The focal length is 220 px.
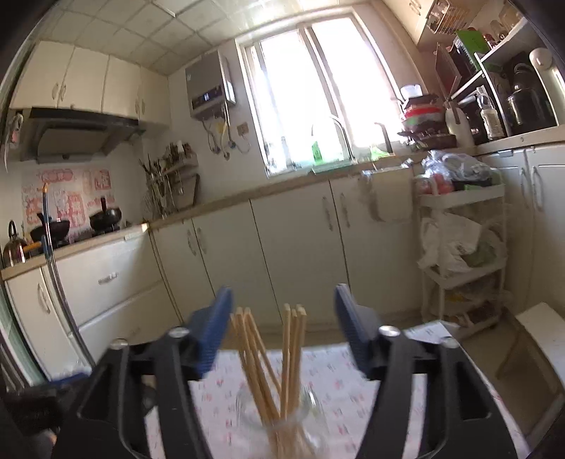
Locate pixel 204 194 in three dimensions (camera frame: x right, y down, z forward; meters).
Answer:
(-0.645, -0.339, 1.654)

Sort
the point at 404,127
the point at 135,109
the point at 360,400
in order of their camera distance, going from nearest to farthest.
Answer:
the point at 360,400, the point at 404,127, the point at 135,109

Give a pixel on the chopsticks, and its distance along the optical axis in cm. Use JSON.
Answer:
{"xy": [286, 366], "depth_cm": 16.7}

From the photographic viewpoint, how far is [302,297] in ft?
3.398

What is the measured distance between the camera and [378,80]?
1223mm

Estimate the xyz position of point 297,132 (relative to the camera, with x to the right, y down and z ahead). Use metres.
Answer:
(0.096, -0.773, 1.481)

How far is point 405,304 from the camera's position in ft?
2.882

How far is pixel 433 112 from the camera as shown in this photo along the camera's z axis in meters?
0.826

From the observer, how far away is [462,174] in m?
0.544

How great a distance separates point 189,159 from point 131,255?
902 mm

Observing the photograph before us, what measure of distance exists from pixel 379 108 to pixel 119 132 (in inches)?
75.49

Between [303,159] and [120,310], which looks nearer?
[120,310]

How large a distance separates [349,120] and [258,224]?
1038 mm

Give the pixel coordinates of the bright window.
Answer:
[318, 88]

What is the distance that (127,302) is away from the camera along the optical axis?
95.6 cm

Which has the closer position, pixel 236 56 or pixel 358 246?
pixel 358 246

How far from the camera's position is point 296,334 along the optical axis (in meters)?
0.173

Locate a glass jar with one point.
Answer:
[283, 434]

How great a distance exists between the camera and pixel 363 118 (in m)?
1.328

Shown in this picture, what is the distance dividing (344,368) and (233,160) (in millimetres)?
1553
